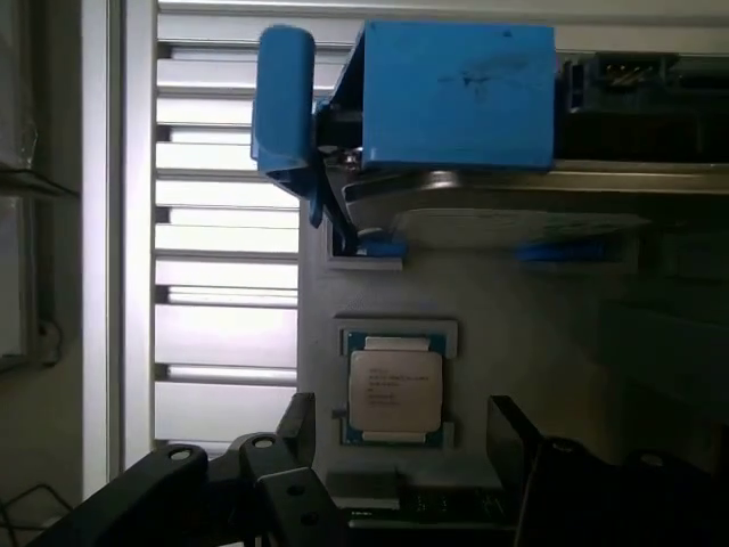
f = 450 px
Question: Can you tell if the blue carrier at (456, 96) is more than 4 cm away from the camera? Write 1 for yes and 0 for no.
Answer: 1

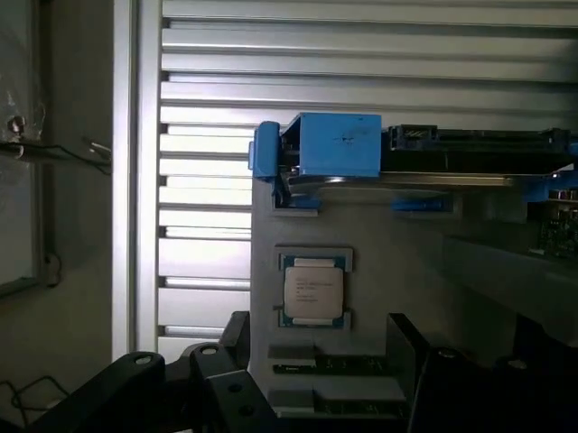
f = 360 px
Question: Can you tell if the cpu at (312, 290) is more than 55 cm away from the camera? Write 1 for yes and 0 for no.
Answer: 0

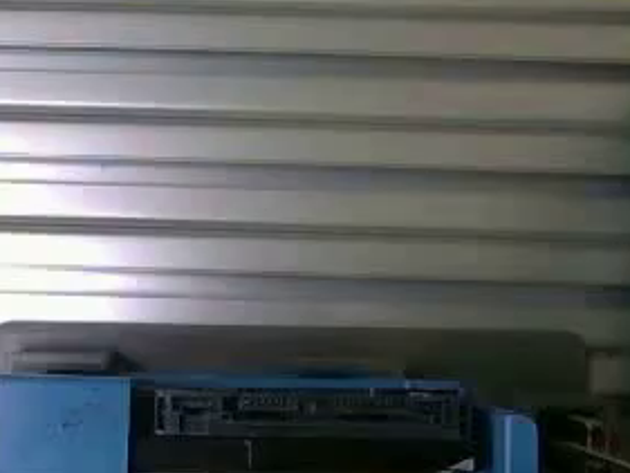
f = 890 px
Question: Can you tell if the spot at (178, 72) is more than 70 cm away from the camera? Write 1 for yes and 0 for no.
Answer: 0

